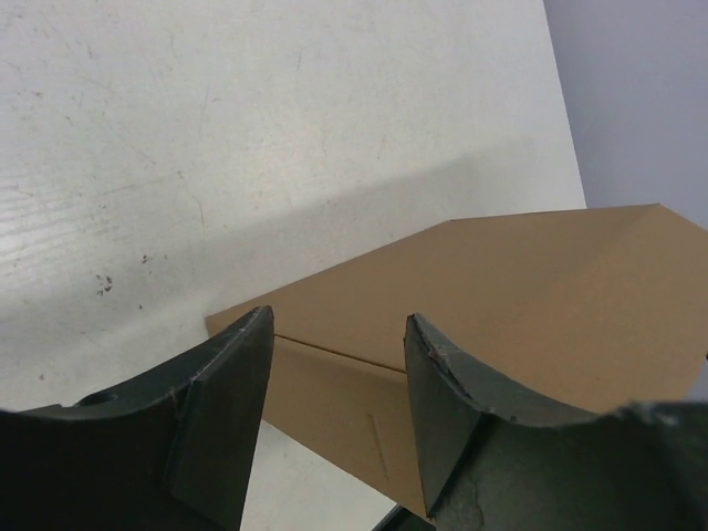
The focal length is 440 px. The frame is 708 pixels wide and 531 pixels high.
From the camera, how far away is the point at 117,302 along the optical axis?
248mm

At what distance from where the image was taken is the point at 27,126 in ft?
0.74

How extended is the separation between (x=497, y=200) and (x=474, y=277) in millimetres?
289

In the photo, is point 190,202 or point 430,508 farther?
point 190,202

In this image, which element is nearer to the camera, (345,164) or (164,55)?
(164,55)

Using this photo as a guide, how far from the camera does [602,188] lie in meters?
0.67

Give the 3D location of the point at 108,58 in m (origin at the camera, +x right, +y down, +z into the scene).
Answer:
(-0.141, -0.123, 0.250)

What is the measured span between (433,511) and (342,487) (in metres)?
0.28

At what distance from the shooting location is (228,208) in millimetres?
293

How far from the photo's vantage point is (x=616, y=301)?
7.33 inches

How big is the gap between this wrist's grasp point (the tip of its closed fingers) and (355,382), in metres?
0.03

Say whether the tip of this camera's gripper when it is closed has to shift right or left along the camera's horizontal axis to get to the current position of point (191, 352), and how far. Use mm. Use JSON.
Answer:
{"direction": "left", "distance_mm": 32}

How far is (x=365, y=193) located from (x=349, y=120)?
0.202ft

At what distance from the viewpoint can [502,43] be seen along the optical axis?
20.33 inches

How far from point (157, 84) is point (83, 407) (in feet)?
0.83

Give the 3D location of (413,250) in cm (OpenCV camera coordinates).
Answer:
(4.7, -1.5, 33.6)

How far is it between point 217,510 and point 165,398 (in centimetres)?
3.6

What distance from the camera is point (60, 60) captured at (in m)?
0.23

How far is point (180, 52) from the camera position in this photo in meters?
0.28

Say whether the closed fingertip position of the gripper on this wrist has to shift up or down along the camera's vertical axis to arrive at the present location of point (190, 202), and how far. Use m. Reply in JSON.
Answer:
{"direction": "up", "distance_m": 0.060}

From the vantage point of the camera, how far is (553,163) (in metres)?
0.58

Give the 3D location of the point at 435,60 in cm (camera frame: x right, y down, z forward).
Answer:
(8.4, -21.2, 43.6)

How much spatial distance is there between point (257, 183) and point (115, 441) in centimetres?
27.0

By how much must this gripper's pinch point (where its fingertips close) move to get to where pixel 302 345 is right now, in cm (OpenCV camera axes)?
(-1.6, 1.5, 4.0)

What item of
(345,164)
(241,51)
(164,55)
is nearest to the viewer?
(164,55)

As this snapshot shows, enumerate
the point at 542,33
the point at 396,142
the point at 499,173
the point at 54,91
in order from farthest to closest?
the point at 542,33
the point at 499,173
the point at 396,142
the point at 54,91

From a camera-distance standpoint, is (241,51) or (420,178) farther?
(420,178)
